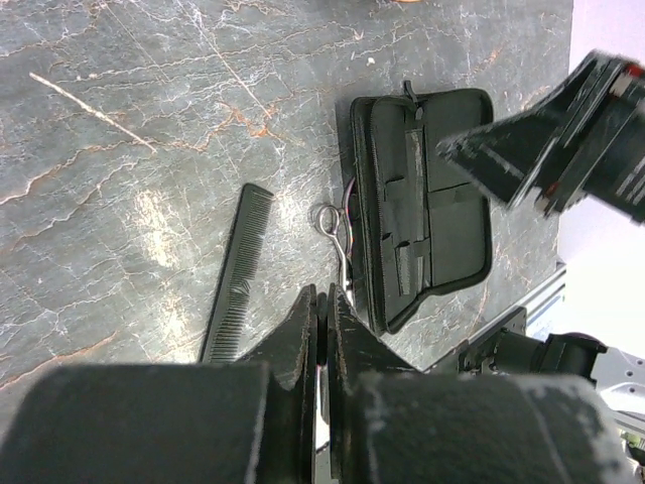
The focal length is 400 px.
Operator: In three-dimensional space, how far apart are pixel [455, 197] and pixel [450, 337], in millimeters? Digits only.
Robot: 192
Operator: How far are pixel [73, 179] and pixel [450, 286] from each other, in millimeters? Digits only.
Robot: 386
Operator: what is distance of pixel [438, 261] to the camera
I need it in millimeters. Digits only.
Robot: 448
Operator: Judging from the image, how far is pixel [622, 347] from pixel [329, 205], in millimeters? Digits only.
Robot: 746
